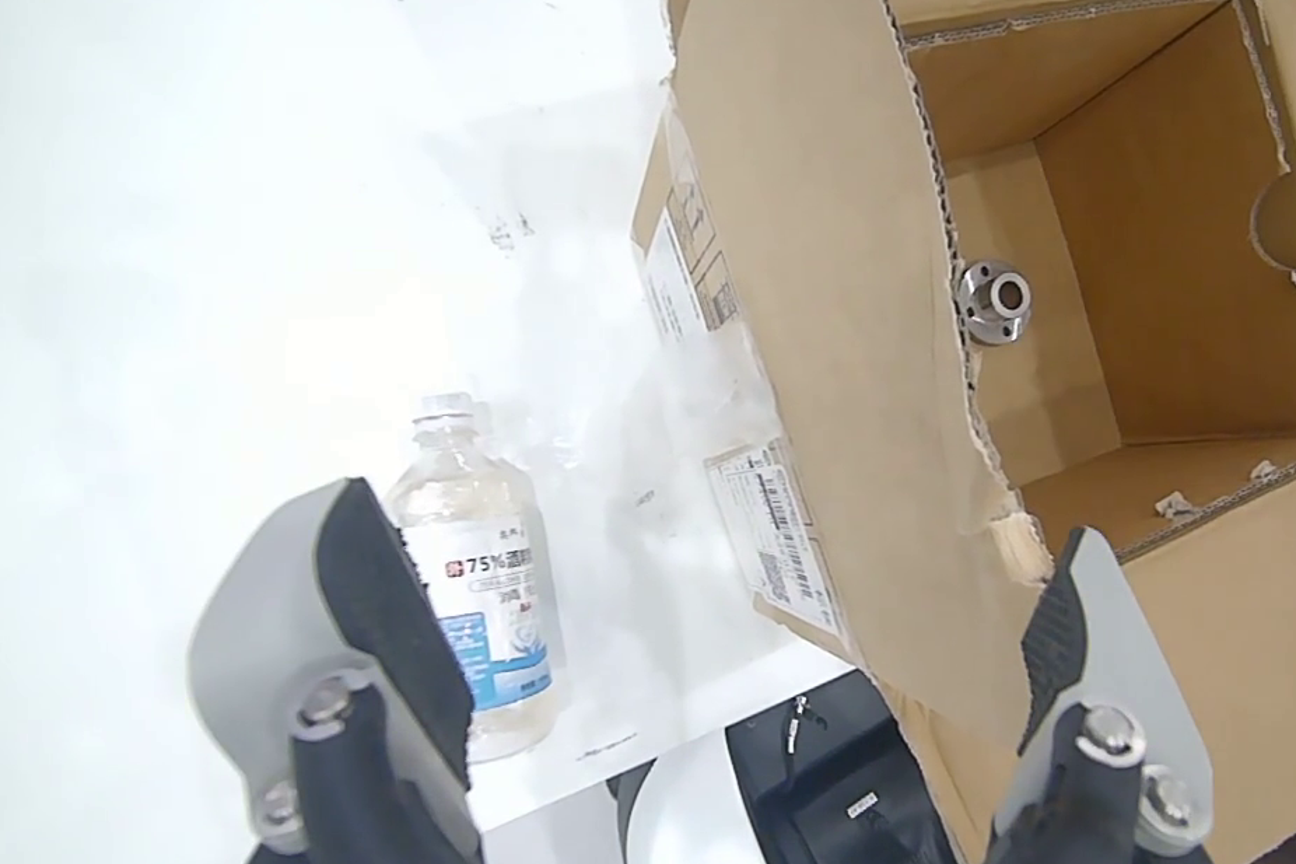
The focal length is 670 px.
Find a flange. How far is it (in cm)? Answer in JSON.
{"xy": [995, 301], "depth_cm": 42.8}
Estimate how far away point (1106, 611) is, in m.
0.10
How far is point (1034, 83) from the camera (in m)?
0.35
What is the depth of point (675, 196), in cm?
27.0
